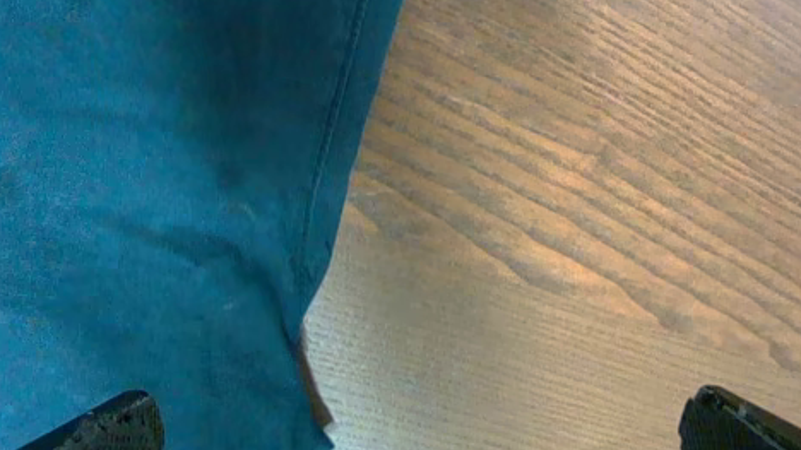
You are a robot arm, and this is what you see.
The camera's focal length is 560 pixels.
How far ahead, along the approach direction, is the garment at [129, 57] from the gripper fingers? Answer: About 4.2 inches
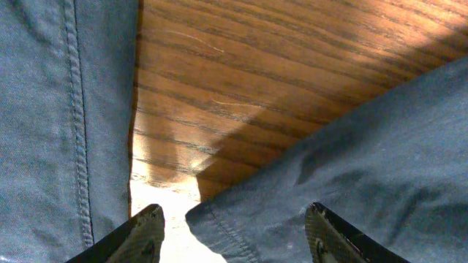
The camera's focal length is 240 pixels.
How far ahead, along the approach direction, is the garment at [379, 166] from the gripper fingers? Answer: About 1.0 inches
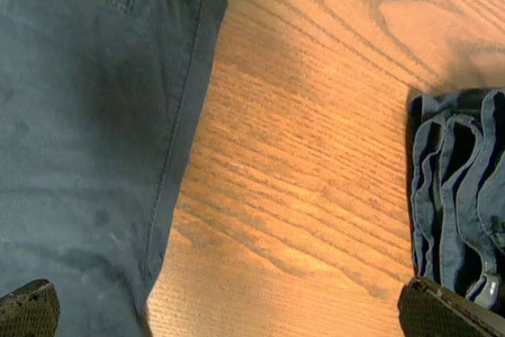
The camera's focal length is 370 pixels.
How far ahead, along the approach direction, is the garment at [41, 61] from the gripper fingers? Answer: About 5.3 inches
